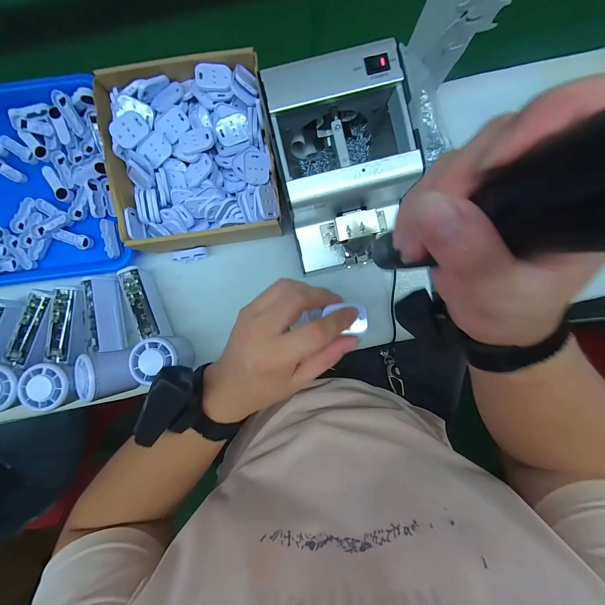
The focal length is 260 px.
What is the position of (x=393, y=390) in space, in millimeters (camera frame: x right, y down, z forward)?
(152, 146, 440)

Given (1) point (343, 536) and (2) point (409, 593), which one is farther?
(1) point (343, 536)

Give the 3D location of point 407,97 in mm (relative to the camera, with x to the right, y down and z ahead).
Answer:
(93, -181, 234)

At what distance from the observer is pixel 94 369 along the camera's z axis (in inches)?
12.20

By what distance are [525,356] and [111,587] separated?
1.157 ft

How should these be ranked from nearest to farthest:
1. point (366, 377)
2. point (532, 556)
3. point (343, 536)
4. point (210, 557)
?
point (532, 556) < point (210, 557) < point (343, 536) < point (366, 377)

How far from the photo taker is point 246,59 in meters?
0.300

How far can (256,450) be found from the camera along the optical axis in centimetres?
30.8

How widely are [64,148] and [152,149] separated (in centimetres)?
15.3

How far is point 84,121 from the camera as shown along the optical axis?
0.352m

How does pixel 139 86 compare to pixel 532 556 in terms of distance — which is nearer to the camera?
pixel 532 556

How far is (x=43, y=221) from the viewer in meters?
0.356

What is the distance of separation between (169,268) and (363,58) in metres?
0.326

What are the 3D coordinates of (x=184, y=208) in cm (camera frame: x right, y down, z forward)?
(-14.4, -11.5, 32.4)

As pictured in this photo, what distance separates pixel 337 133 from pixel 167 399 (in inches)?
10.96

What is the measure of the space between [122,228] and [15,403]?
248 mm

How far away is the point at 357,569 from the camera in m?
0.191

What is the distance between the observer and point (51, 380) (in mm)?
315

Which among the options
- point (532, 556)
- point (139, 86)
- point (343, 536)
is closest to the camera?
point (532, 556)

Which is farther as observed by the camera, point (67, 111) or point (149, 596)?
point (67, 111)

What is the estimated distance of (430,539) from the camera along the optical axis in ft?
0.635

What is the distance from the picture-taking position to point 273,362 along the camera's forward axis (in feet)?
0.634

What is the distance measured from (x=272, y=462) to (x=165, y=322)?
22.2 cm
